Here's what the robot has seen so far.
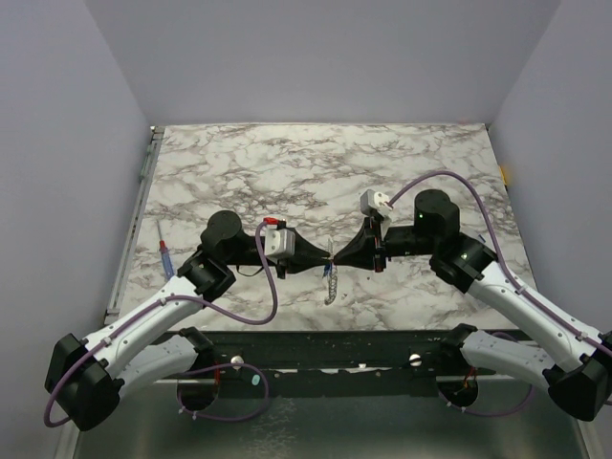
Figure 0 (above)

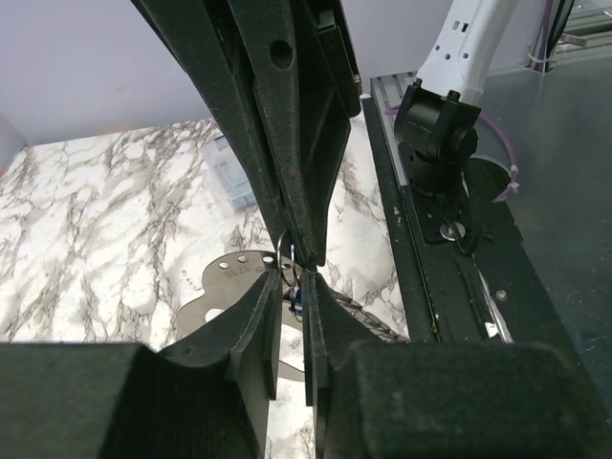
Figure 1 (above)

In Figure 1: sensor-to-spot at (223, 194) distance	586 mm.
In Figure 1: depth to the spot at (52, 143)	770 mm.
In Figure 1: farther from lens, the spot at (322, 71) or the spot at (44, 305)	The spot at (44, 305).
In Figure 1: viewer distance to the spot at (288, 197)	145 mm.
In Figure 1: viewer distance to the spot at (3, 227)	619 mm.
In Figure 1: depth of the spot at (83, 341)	454 mm.
